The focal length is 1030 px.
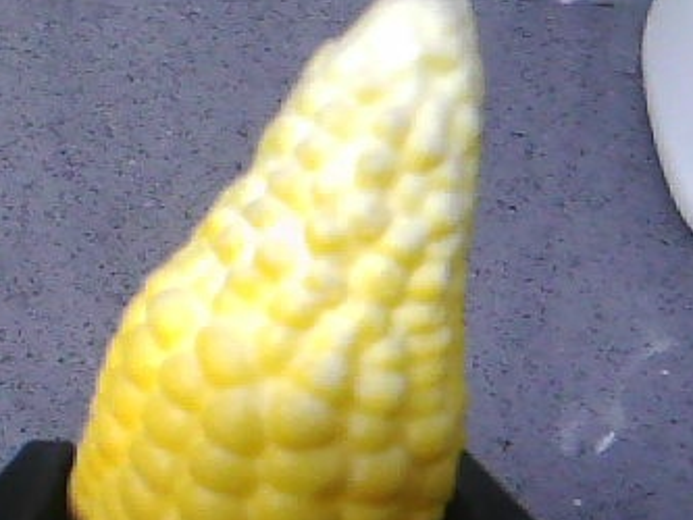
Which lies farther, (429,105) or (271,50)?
(271,50)

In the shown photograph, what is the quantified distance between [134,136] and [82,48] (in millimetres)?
71

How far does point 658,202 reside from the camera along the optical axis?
1.760 ft

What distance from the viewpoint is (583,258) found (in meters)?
0.515

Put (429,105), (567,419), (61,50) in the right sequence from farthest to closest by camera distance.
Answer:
1. (61,50)
2. (567,419)
3. (429,105)

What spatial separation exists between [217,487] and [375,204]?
0.099ft

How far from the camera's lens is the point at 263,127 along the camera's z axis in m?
0.545

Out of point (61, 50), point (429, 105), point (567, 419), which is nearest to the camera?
point (429, 105)

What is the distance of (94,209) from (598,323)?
0.249 metres

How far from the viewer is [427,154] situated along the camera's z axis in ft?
0.313

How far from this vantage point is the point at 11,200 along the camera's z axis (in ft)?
1.667

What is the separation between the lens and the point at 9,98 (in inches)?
21.39

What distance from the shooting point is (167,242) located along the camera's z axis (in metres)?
0.501

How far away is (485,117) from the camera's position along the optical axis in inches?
22.01

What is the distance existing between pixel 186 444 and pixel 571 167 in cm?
47.1

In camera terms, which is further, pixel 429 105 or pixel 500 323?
pixel 500 323

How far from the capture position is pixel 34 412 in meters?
0.448

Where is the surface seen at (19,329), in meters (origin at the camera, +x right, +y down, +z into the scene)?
(-0.152, 0.033, 0.469)

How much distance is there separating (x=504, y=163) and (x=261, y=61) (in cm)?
14.4

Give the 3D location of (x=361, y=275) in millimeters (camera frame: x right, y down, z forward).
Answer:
(1, 1, 96)

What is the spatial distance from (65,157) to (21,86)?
2.22 inches

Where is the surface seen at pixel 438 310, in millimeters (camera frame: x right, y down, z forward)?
(9, 5, 99)

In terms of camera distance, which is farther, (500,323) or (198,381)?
(500,323)
